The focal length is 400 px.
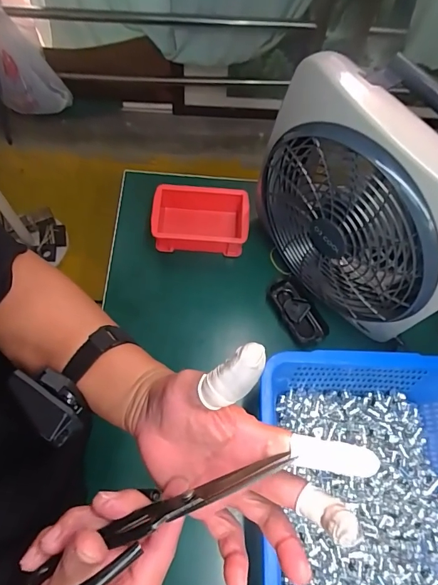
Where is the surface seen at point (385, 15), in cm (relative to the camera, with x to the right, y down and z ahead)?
(51.2, -85.5, 133.5)

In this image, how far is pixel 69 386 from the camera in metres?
0.319

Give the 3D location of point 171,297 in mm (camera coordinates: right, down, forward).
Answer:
(-92, 11, 767)

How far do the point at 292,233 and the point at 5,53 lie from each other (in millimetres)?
1397

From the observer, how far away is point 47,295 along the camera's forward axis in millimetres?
364

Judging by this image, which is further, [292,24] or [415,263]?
[292,24]

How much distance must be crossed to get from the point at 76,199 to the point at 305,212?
5.198 feet

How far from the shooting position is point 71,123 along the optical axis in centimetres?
170.7

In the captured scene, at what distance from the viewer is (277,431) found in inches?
10.58

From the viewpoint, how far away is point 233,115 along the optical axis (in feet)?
5.694

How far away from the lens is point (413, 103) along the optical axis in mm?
462

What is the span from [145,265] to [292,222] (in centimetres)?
31.1

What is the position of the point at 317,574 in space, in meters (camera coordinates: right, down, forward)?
(0.118, 0.341, 0.473)

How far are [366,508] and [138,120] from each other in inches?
66.09

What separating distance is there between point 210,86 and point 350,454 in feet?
5.267

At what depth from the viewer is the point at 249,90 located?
158.2cm

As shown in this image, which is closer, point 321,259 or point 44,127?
point 321,259

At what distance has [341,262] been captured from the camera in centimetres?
53.4

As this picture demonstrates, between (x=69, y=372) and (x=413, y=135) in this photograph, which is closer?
(x=69, y=372)

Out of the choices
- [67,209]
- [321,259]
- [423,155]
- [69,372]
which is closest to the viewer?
[69,372]

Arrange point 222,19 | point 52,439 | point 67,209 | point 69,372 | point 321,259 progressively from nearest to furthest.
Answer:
point 52,439 → point 69,372 → point 321,259 → point 222,19 → point 67,209

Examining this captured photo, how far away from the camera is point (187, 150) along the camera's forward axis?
1772 millimetres

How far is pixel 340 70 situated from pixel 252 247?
317 mm
